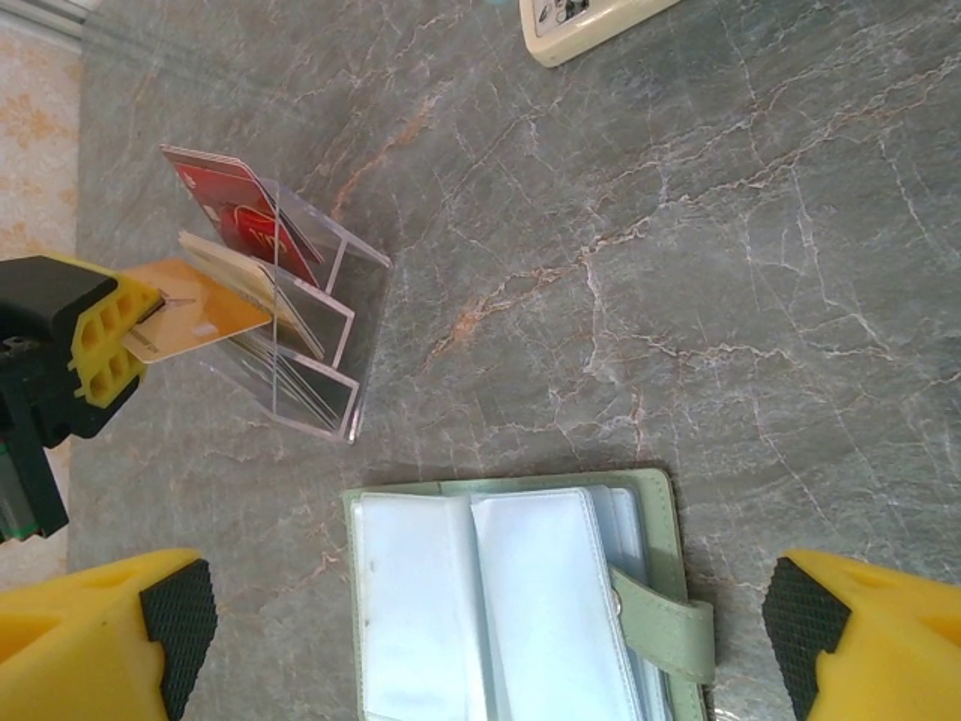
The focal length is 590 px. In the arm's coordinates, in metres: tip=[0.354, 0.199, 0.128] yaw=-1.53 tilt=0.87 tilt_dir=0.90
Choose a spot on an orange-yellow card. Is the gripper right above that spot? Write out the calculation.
Orange-yellow card: at (203, 308)
Spot straight below the gripper: (732, 492)
Gap right in the picture ≈ -0.194 m
Gap up in the picture ≈ 0.066 m
Picture right, in the arm's axes = (cos(yaw), sin(yaw)) = (cos(-1.53), sin(-1.53)) = (0.041, -0.999)
Picture up, in the arm's axes = (-sin(yaw), cos(yaw)) = (0.999, 0.041)
Move = gap right * picture right + gap up * picture up = -0.194 * (0.041, -0.999) + 0.066 * (0.999, 0.041) = (0.058, 0.197) m
New position = tip + move = (0.354, 0.199) + (0.058, 0.197) = (0.412, 0.396) m
Length of the move = sqrt(0.058^2 + 0.197^2) = 0.205 m
Lined up (within 0.02 m)? 0.205 >= 0.02, so no
